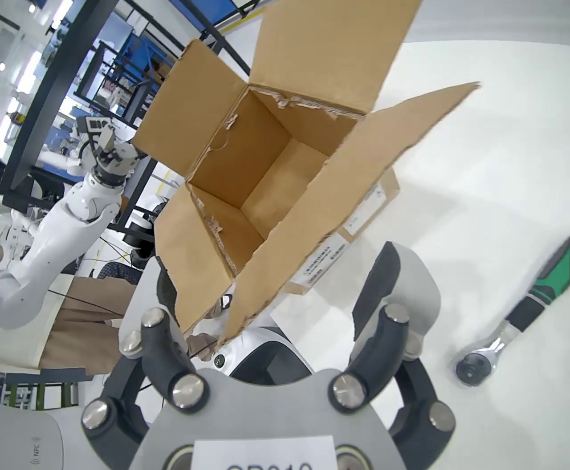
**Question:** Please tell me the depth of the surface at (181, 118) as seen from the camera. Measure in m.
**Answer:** Maybe 0.426 metres.

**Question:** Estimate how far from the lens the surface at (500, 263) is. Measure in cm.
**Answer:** That's 22.5 centimetres.

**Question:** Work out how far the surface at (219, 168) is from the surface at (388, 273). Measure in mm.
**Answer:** The distance is about 466 millimetres.

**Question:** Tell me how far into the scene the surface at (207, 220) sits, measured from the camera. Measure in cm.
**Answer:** Maybe 35.8 centimetres.

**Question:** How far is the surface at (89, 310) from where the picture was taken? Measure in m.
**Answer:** 0.740 metres from the camera.

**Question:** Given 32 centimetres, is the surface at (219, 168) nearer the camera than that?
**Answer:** No

